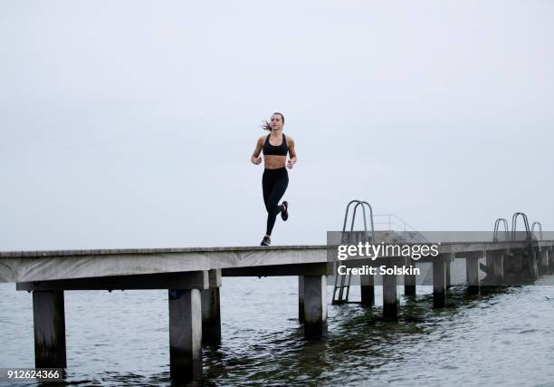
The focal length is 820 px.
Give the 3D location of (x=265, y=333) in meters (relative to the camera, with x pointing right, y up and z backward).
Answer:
(-0.35, -4.37, -25.73)

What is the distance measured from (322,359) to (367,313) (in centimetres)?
1271

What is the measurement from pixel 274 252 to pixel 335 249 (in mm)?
4040

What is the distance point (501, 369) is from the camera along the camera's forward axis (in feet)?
57.1

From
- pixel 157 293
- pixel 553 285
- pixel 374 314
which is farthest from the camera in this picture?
pixel 157 293

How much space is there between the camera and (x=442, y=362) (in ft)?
58.9

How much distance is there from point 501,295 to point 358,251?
20153mm

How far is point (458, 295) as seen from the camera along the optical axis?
40.2m

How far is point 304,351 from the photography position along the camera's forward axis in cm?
1930

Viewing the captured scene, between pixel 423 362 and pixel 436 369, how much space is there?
3.00 feet

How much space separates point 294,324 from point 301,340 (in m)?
6.25

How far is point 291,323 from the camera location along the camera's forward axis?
29.0 m

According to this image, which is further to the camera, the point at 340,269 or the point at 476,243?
the point at 476,243

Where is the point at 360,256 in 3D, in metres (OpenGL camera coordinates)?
(2.28, -1.70, -22.41)

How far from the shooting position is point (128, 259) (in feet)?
40.1

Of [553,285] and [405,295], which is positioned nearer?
[405,295]

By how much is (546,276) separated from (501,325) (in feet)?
130

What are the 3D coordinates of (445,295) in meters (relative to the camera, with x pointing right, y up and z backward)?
(6.67, -4.00, -32.44)

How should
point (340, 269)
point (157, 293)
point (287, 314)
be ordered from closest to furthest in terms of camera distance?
point (340, 269)
point (287, 314)
point (157, 293)

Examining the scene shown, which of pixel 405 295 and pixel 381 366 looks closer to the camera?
pixel 381 366

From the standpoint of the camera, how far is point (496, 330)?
24.8m

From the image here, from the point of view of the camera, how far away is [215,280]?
14742mm

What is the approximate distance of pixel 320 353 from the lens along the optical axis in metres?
18.9
